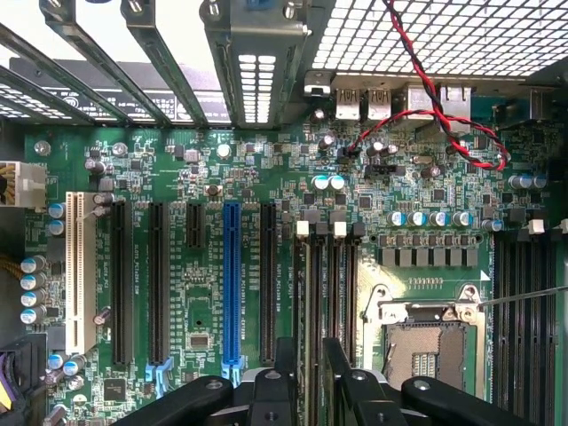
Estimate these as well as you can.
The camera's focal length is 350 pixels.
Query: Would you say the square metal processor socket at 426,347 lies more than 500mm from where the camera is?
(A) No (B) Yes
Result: (A) No
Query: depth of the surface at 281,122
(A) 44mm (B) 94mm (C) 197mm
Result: (C) 197mm
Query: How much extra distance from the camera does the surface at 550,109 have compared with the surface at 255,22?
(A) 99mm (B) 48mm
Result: (A) 99mm
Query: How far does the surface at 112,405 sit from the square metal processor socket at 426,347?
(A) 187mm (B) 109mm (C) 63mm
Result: (A) 187mm
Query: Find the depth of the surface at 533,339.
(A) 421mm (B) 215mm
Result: (B) 215mm
